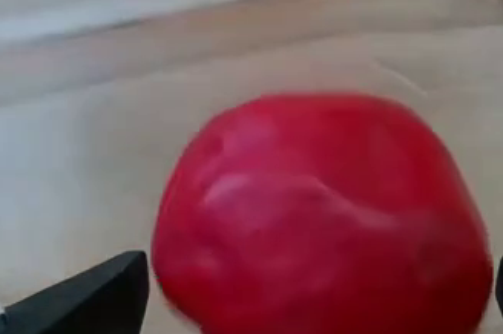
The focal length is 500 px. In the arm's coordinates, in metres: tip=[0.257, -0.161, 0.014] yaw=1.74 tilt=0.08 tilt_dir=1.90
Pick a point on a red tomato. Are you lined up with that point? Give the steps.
Red tomato: pixel (324, 265)
Spot straight below the gripper: (334, 277)
Gap right in the image ~ -0.007 m
Gap up in the image ~ 0.015 m
Image right, in the arm's axes = (cos(yaw), sin(yaw)) = (cos(1.74), sin(1.74)) = (-0.168, 0.986)
Image up, in the arm's axes = (-sin(yaw), cos(yaw)) = (-0.986, -0.168)
Move = gap right * image right + gap up * image up = -0.007 * (-0.168, 0.986) + 0.015 * (-0.986, -0.168) = (-0.014, -0.009) m
Goal = tip + move = (0.257, -0.161) + (-0.014, -0.009) = (0.243, -0.170) m
Distance to move = sqrt((-0.014)**2 + (-0.009)**2) = 0.017 m
Lined up (within 0.02 m)? 0.017 < 0.02, so yes
